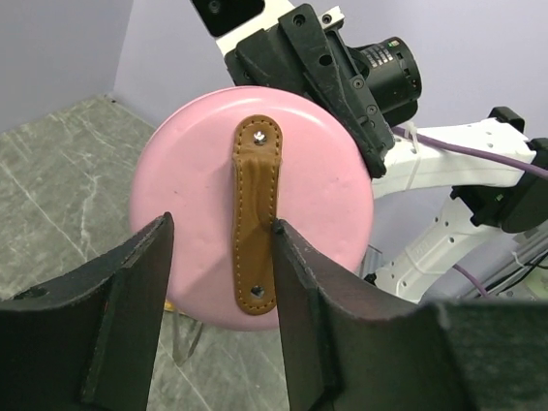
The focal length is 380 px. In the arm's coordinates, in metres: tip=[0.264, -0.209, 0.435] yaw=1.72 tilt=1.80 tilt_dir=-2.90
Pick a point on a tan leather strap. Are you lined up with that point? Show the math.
Tan leather strap: at (256, 156)
Where the gripper would land if it went straight down: (221, 225)
Gap right in the picture ≈ 0.002 m
Gap up in the picture ≈ 0.009 m
Picture right, in the arm's axes = (cos(yaw), sin(yaw)) = (cos(1.72), sin(1.72)) = (-0.149, 0.989)
Picture up, in the arm's axes = (-sin(yaw), cos(yaw)) = (-0.989, -0.149)
Move = gap right × picture right + gap up × picture up = 0.002 × (-0.149, 0.989) + 0.009 × (-0.989, -0.149) = (-0.009, 0.001) m
New position = tip + move = (0.264, -0.209) + (-0.009, 0.001) = (0.255, -0.208) m
Length of the move = √((-0.009)² + 0.001²) = 0.009 m
Lined up (within 0.02 m)? 0.009 < 0.02, so yes
